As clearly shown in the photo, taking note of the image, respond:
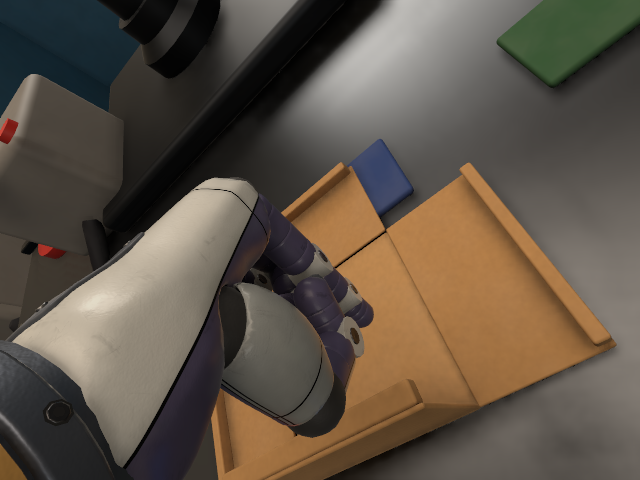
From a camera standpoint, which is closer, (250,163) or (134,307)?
(134,307)

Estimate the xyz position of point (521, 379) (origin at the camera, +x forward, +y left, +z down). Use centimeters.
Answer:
(24.3, -12.9, 8.9)

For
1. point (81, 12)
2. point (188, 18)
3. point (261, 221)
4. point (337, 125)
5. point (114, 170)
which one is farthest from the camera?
point (81, 12)

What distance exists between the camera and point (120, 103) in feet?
2.81

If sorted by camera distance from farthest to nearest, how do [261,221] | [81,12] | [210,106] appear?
[81,12] → [210,106] → [261,221]

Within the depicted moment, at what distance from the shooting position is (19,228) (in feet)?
2.24

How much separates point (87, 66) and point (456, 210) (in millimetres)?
5164

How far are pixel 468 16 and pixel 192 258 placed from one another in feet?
1.33

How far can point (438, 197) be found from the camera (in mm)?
323

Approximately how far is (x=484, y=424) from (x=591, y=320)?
0.322 ft

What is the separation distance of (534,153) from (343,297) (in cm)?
21.9

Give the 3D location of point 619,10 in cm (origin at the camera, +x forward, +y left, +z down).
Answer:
(28.2, -22.3, -17.1)

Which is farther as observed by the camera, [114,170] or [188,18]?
[114,170]

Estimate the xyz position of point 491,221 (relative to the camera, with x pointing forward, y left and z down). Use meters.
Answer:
(0.288, -0.130, -0.014)

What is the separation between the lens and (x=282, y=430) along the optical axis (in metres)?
0.34

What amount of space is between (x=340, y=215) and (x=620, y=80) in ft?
0.80

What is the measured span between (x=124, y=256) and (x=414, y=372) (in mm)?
247

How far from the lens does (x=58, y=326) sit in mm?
72

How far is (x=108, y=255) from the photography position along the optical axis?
740 millimetres

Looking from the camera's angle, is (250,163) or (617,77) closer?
(617,77)

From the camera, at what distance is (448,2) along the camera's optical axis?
40.3 cm

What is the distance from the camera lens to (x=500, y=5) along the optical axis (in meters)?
0.36

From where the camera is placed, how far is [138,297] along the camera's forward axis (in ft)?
0.26
